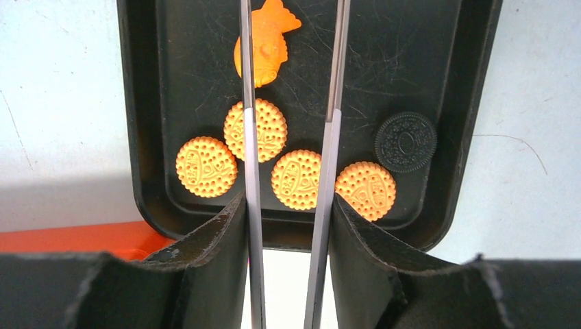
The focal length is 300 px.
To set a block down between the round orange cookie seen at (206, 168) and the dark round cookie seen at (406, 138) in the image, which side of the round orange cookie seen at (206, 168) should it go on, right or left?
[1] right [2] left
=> 1
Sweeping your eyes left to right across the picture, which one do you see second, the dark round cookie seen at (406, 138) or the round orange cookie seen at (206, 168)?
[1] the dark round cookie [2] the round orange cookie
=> 1
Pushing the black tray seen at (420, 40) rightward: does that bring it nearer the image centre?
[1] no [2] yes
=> 1
